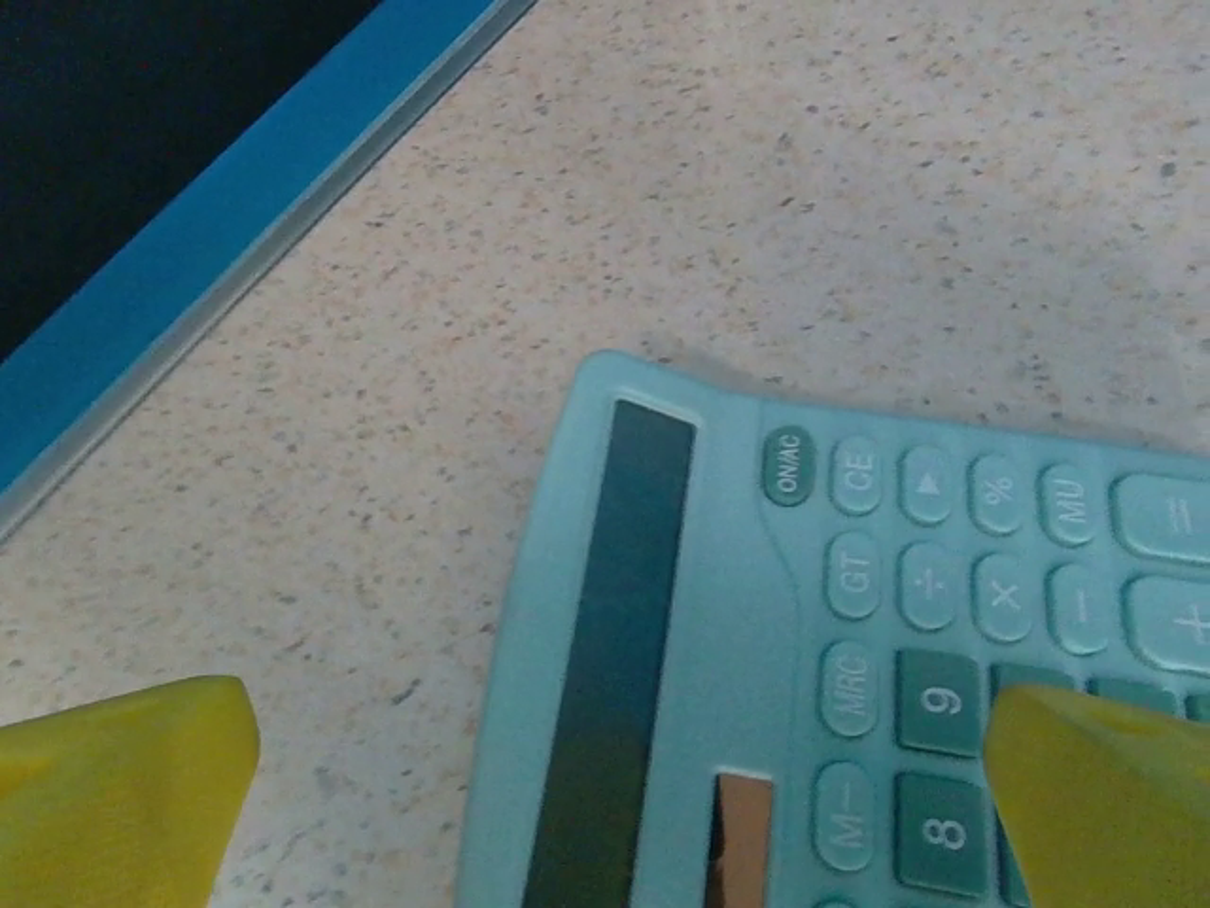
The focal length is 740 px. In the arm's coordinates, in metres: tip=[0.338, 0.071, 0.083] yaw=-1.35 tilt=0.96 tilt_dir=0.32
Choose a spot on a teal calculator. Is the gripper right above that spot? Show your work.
Teal calculator: at (813, 663)
Where the gripper would land: (646, 753)
Gap right in the image ≈ 0.030 m
Gap up in the image ≈ 0.016 m
Image right, in the arm's axes = (cos(yaw), sin(yaw)) = (cos(-1.35), sin(-1.35)) = (0.219, -0.976)
Image up, in the arm's axes = (-sin(yaw), cos(yaw)) = (0.976, 0.219)
Move = gap right × image right + gap up × image up = 0.030 × (0.219, -0.976) + 0.016 × (0.976, 0.219) = (0.022, -0.026) m
New position = tip + move = (0.338, 0.071) + (0.022, -0.026) = (0.360, 0.045) m
Length of the move = √(0.022² + (-0.026)²) = 0.034 m
Lined up (within 0.02 m)? 0.034 ≥ 0.02, so no
